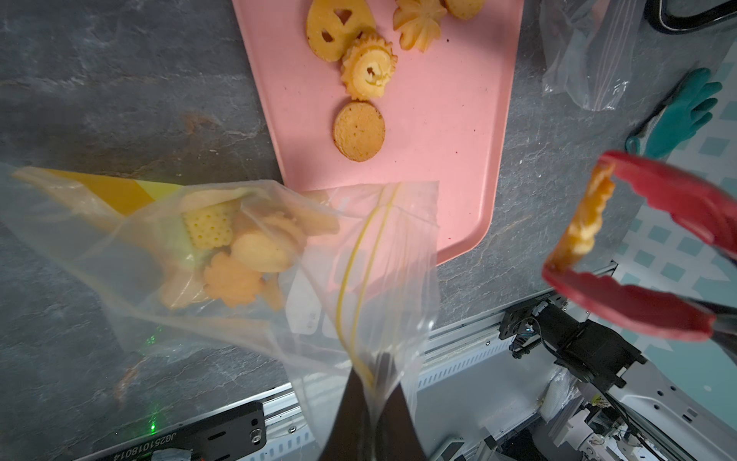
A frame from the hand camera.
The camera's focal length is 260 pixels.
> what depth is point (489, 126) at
10.3 inches
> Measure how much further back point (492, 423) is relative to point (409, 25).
20.7 inches
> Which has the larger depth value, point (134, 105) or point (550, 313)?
point (550, 313)
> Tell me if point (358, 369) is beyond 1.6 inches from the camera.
yes
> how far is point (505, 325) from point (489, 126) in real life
14.1 inches
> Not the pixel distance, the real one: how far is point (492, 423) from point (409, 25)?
34.9 inches
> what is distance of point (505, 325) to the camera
18.4 inches
